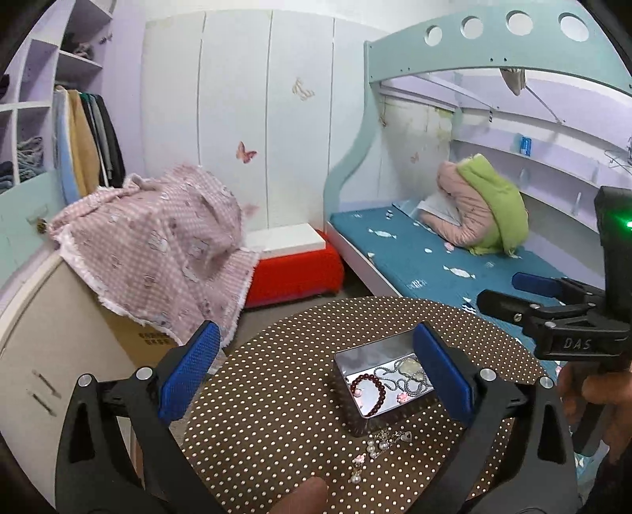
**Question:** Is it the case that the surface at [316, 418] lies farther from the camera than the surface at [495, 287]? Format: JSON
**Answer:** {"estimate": false}

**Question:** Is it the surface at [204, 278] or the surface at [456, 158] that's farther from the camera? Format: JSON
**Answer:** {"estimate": "surface at [456, 158]"}

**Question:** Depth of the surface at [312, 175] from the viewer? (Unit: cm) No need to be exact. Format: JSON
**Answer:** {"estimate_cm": 148}

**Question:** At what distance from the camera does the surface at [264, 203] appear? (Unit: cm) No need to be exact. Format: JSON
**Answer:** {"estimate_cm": 146}

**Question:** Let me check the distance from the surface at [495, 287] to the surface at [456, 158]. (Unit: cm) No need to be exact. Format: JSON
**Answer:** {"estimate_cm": 127}

